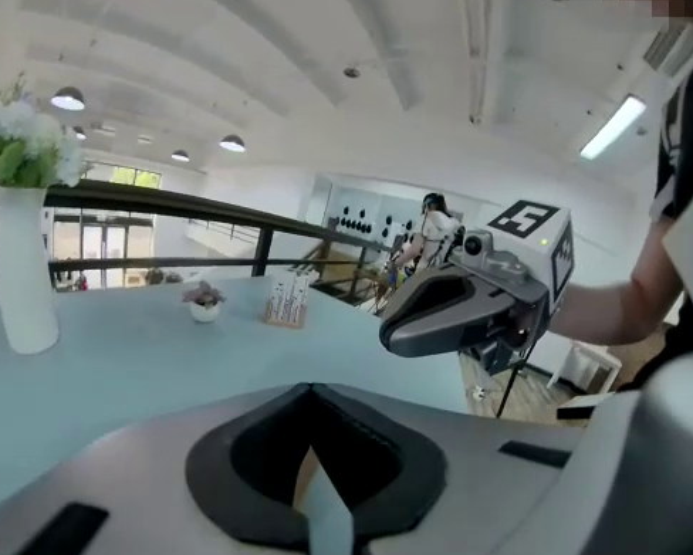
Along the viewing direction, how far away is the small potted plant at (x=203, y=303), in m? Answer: Somewhere near 0.376m.
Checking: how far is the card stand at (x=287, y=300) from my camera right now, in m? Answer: Close to 0.520m.
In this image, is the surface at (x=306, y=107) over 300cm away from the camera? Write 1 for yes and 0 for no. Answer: 1
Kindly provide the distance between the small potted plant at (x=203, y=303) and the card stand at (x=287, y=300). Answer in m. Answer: approx 0.203m
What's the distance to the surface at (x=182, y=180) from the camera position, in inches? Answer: I'd estimate 196.5in.
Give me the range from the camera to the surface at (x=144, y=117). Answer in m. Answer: 3.166m from the camera.
